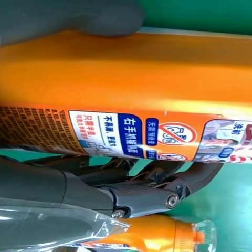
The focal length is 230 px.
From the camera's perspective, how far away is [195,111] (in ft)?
0.307

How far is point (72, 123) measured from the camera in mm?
107

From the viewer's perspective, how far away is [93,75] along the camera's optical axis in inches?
3.72

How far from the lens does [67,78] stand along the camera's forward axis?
0.316ft

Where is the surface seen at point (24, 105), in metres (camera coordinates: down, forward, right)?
(-0.009, 0.105, -0.045)

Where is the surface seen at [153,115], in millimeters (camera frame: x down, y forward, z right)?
(-5, 98, 12)

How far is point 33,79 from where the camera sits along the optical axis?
0.099 m

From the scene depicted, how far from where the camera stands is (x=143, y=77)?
3.60 inches

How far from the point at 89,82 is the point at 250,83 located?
6.5 cm

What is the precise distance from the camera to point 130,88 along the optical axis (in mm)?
94

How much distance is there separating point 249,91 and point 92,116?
0.067 m

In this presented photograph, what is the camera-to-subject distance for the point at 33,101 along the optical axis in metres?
0.103

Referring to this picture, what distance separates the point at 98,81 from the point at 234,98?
5.6 centimetres
